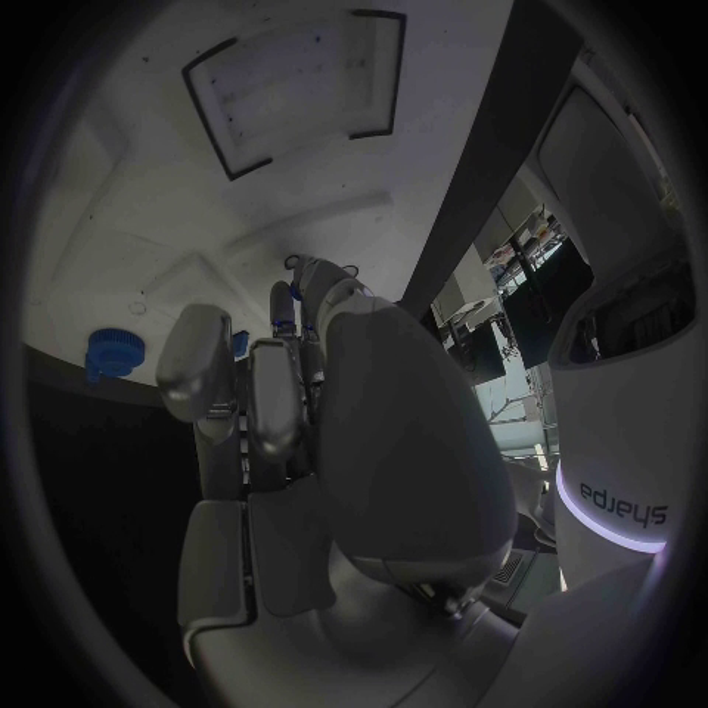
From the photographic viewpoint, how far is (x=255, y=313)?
168 millimetres

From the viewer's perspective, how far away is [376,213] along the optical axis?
0.385ft

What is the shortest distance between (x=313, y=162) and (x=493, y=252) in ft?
3.412

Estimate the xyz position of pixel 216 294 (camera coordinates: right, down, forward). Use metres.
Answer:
(-0.099, -0.035, 0.125)

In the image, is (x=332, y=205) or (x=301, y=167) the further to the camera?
(x=332, y=205)

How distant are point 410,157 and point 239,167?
92 millimetres

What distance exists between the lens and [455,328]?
1366mm

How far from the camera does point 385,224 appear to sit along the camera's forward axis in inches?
5.14

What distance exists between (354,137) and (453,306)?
1442mm

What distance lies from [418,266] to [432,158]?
0.118 meters

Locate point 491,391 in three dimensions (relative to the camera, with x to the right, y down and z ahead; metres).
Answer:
(2.266, 0.490, 2.666)

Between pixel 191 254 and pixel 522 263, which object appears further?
pixel 522 263

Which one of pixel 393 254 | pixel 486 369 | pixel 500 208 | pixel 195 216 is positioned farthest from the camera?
pixel 486 369

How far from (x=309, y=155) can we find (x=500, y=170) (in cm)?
15.5

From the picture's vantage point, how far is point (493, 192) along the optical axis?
13.2cm

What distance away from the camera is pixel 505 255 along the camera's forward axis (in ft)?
2.658

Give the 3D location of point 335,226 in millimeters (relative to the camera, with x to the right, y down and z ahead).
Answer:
(-9, -64, 116)

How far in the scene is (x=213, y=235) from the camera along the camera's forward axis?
3.54 inches

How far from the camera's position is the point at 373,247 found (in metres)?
0.148

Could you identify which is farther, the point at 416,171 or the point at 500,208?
the point at 500,208

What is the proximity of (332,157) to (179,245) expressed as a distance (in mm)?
93

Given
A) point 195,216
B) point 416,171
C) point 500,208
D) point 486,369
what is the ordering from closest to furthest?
point 195,216 < point 416,171 < point 500,208 < point 486,369

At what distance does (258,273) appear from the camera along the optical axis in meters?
0.126
